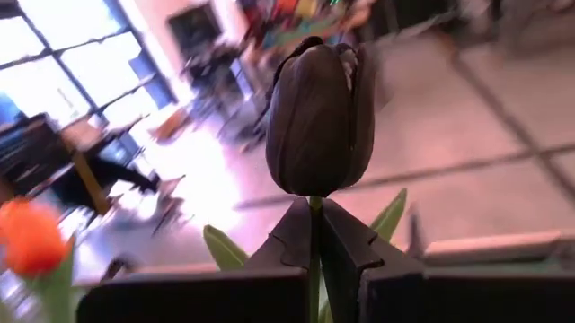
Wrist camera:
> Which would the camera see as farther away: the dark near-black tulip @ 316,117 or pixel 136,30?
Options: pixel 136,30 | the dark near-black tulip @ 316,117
pixel 136,30
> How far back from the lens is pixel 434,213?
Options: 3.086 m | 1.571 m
1.571 m
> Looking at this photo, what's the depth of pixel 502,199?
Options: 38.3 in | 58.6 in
58.6 in
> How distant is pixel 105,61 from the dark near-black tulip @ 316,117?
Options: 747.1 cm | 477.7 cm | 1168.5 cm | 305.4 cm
477.7 cm
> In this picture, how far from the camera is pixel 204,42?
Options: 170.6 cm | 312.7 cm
312.7 cm
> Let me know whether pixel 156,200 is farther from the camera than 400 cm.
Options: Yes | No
No
